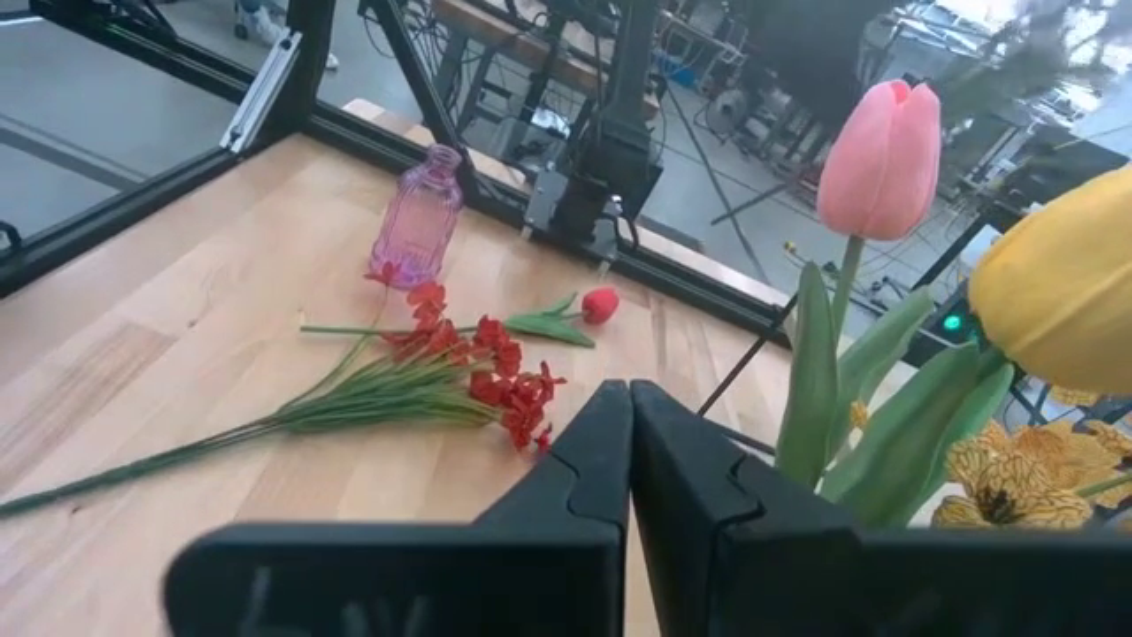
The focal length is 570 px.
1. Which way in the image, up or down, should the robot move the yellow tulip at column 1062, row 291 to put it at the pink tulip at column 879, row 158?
Up.
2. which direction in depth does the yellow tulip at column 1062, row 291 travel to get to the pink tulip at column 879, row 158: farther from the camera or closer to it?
Farther.
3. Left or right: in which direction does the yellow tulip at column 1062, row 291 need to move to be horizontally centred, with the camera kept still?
Left.
